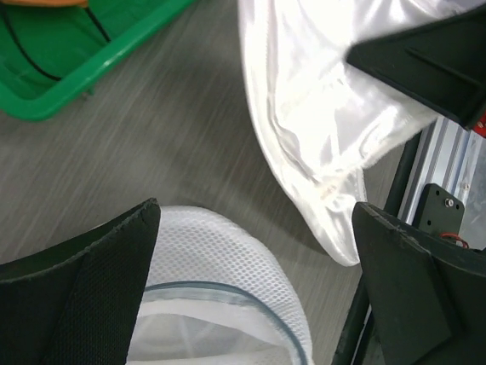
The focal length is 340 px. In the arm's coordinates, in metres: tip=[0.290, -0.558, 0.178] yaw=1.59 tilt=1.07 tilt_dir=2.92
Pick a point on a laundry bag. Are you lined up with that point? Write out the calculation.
Laundry bag: pixel (220, 304)
Where the gripper would land if lowered straight down: (196, 205)
Error right in the picture ≈ 0.007 m
Error up in the picture ≈ -0.063 m
Picture right, in the arm's axes = (cos(yaw), sin(yaw)) = (cos(1.59), sin(1.59)) = (-0.019, 1.000)
Picture up, in the arm's axes = (-sin(yaw), cos(yaw)) = (-1.000, -0.019)
Move = error right · picture right + error up · picture up = 0.007 · (-0.019, 1.000) + (-0.063) · (-1.000, -0.019) = (0.063, 0.008) m
Goal = tip + move = (0.290, -0.558) + (0.063, 0.008) = (0.353, -0.550) m
Distance to move = √(0.063² + 0.008²) = 0.064 m
Lined up (within 0.02 m)? 0.064 ≥ 0.02, so no
